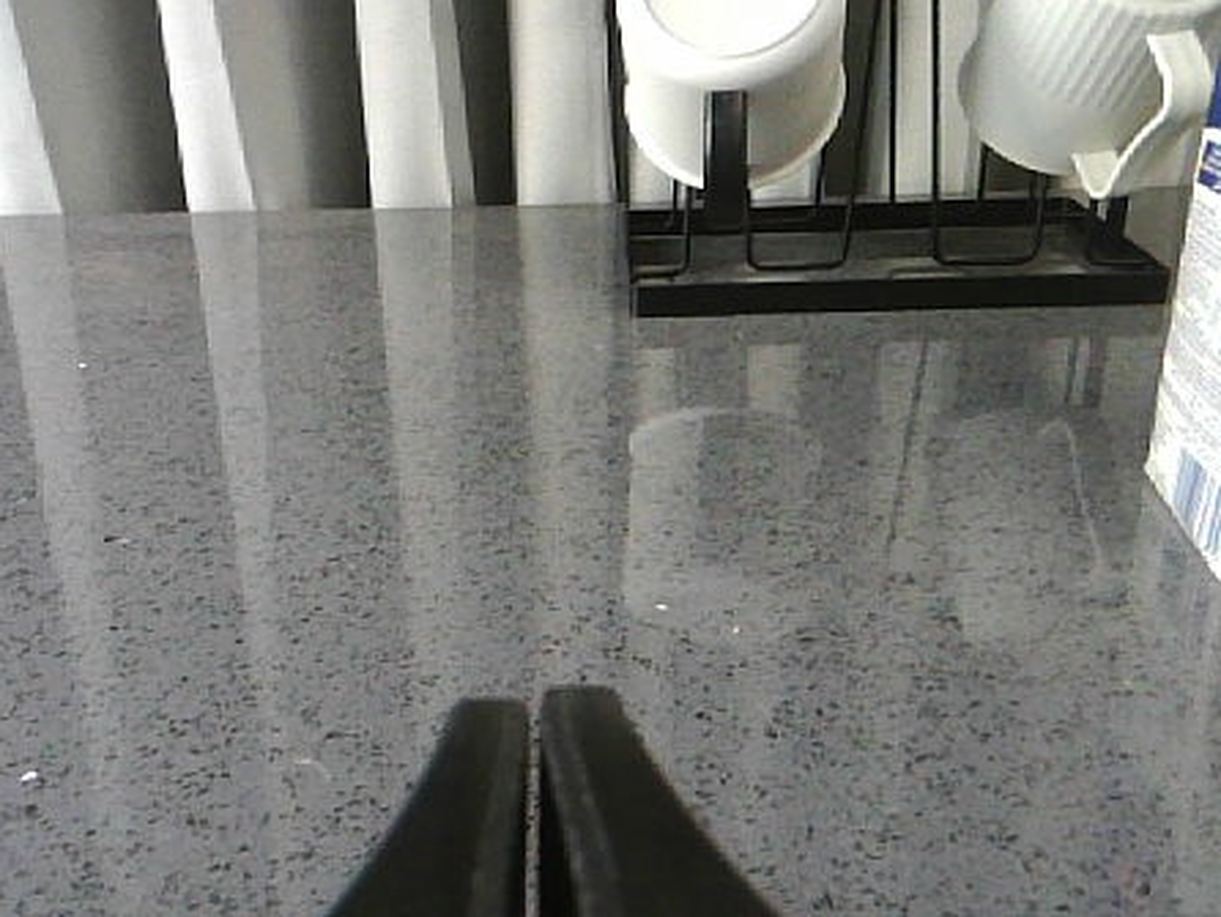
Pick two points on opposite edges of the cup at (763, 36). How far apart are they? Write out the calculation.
True size ~ 8.1 cm
Edges: (622, 36), (841, 36)
Size in the image = 841 - 622 = 219 px
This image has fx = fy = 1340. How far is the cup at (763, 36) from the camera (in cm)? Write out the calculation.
Distance from the camera = focal length * true size / size in the image = 1340 * 8.1 / 219 = 49.6 cm
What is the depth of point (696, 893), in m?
0.079
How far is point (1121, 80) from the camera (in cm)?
49.8
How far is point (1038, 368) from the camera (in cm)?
49.7
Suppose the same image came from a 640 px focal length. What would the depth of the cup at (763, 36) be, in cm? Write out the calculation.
Distance from the camera = focal length * true size / size in the image = 640 * 8.1 / 219 = 23.7 cm
